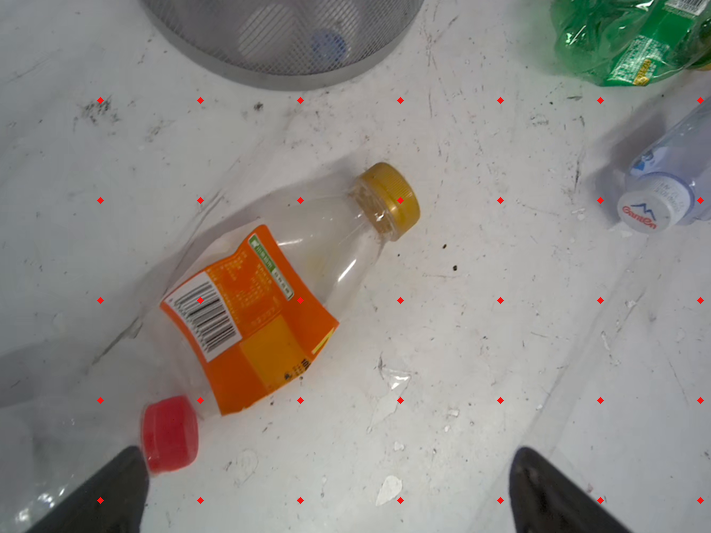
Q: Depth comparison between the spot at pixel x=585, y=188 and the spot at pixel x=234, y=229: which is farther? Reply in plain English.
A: The spot at pixel x=585, y=188 is the more distant one.
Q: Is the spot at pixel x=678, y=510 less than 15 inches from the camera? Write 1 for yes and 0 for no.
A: 1
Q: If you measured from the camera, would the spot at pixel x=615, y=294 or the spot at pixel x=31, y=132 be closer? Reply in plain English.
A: The spot at pixel x=31, y=132, by the look of it.
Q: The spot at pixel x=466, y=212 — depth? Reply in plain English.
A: I'd say 9.8 inches.
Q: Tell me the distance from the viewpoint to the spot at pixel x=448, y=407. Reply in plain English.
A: The spot at pixel x=448, y=407 sits about 8.9 inches away.
